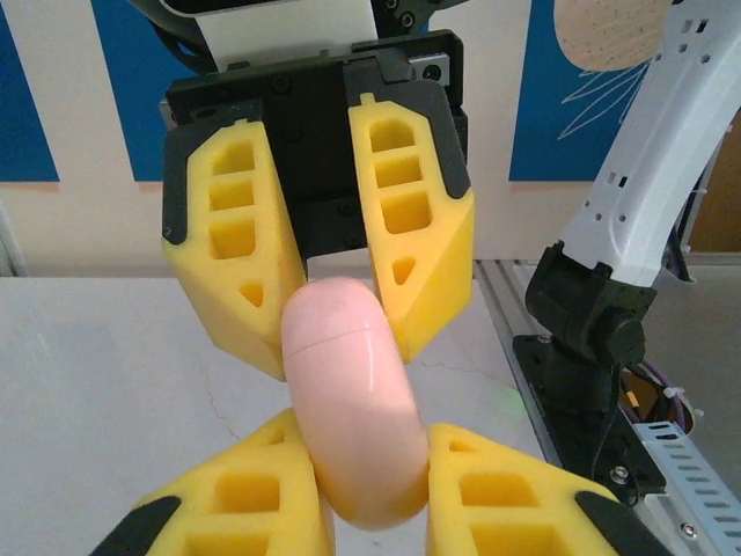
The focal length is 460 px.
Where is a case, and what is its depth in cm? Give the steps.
Position in the image: (353, 405)
Opposite edges: (315, 282), (393, 526)
Span in pixels = sqrt((393 - 315)^2 + (526 - 282)^2) = 256 px
Physical span: about 4.2 cm
Distance from the camera = focal length * physical span / span in pixels = 460 * 4.2 / 256 = 7.5 cm
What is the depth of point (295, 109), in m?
0.136
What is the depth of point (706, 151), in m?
0.307
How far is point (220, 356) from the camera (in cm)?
49.8
